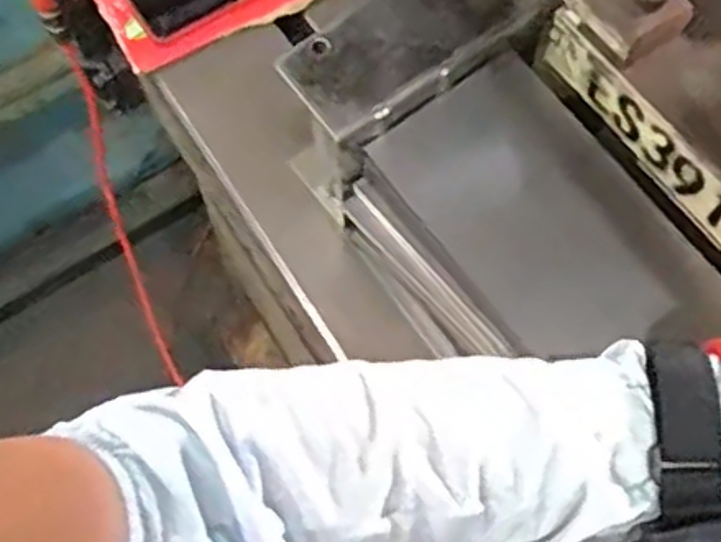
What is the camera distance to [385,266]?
64.0 centimetres

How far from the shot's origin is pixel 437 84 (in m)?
0.56

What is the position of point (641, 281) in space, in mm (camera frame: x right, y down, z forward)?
(180, 6, 600)

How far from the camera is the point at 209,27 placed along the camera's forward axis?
72.7 cm

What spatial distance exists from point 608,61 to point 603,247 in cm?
11.9

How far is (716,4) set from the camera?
57.1 cm

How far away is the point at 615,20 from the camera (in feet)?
1.74

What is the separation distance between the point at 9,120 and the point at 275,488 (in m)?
1.06

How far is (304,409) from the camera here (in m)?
0.34

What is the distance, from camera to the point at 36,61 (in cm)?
121.1

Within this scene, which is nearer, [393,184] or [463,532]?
[463,532]

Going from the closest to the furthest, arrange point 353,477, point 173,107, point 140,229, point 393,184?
1. point 353,477
2. point 393,184
3. point 173,107
4. point 140,229

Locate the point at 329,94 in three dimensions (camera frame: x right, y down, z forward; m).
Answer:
(-0.019, -0.106, 0.547)

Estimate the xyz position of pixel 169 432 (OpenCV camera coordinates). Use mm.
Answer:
(-65, 55, 317)

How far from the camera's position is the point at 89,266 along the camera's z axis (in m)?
1.71

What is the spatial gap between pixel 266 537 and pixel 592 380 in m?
0.13

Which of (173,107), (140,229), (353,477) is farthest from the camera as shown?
(140,229)

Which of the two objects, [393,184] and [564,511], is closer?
[564,511]

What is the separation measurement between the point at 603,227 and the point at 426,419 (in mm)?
309

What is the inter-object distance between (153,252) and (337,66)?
125.4 centimetres

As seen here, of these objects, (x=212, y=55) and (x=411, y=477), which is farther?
(x=212, y=55)

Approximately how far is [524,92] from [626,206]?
100mm

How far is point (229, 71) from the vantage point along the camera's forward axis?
0.73m
